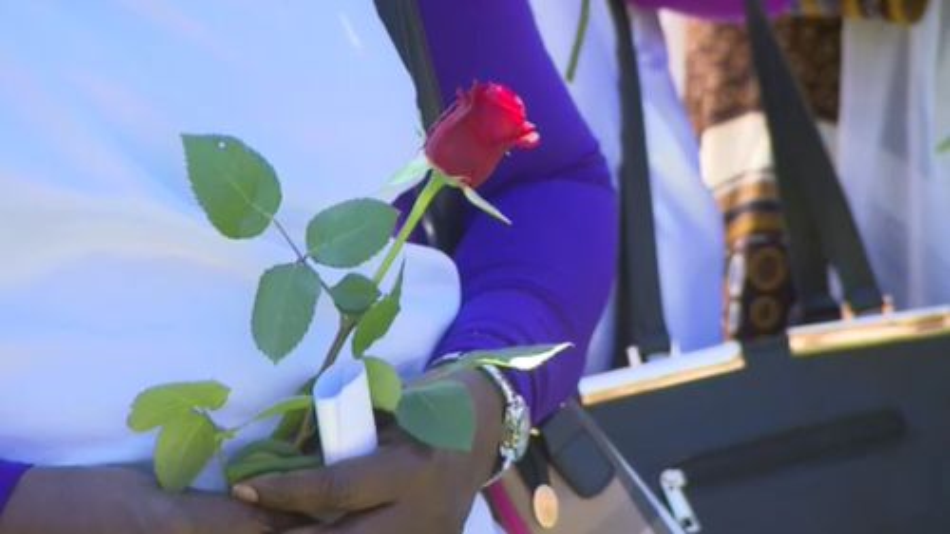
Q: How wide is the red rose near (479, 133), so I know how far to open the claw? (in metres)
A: 0.040 m, roughly.
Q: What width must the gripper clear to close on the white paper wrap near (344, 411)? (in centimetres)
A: 2.9 cm, roughly.
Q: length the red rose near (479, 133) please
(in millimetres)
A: That's around 58 mm.
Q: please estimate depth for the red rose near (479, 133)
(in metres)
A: The depth is 1.502 m.
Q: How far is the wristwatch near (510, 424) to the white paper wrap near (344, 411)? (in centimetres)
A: I'd say 25.5 cm.
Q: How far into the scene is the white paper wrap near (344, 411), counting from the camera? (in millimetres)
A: 1502 mm or so.
